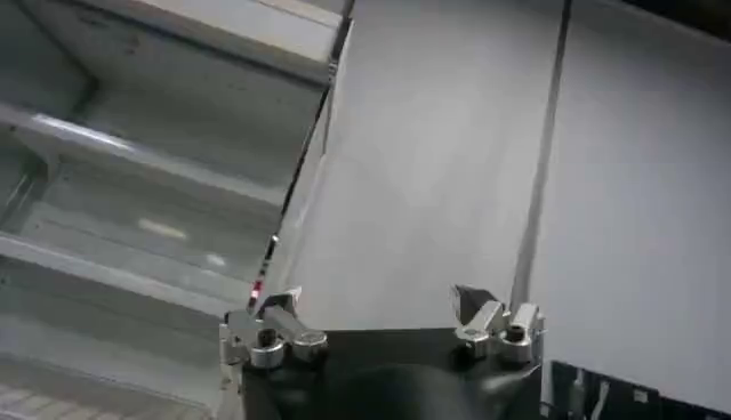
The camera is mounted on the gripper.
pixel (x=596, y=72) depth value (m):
2.2
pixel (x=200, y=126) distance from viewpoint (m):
1.5
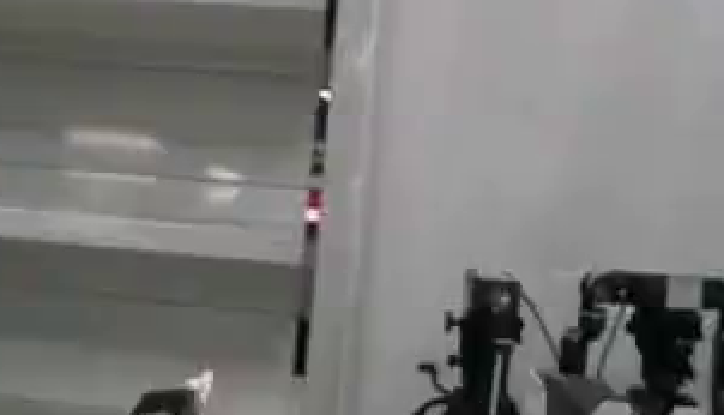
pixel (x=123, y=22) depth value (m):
1.3
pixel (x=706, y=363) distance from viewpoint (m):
1.3
